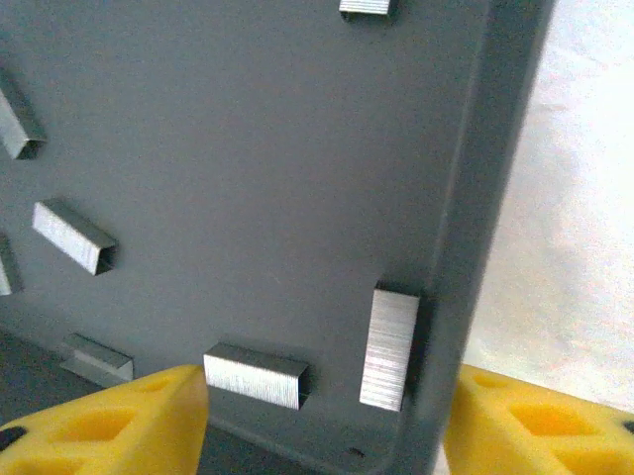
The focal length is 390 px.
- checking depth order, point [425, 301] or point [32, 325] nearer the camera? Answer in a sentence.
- The closer one is point [425, 301].
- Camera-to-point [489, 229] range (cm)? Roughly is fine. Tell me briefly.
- 6 cm, roughly.
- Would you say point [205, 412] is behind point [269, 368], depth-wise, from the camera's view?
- No
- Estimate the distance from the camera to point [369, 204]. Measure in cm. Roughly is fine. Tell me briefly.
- Approximately 11 cm.
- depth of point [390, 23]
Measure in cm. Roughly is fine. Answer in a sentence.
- Its depth is about 10 cm.
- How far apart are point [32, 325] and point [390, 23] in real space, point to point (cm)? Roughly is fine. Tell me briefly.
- approx 20 cm
